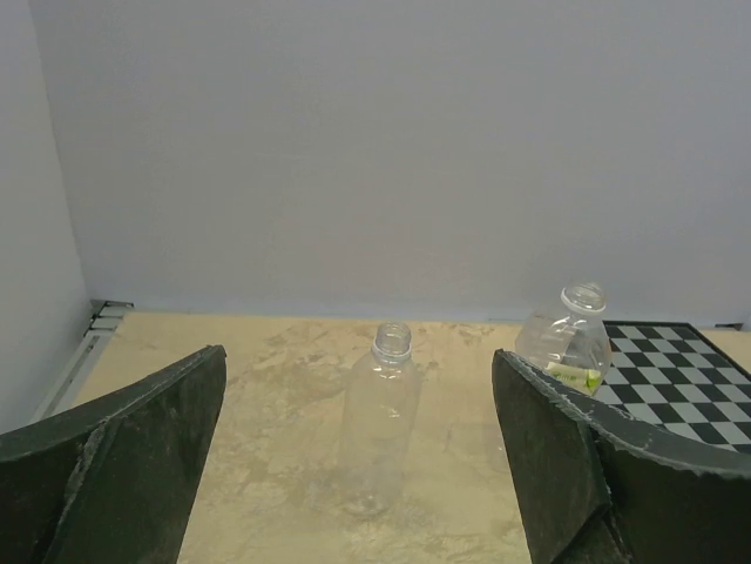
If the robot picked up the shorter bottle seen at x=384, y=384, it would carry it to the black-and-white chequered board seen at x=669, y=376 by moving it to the right in the frame.
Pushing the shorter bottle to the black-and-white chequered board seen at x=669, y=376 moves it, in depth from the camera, farther
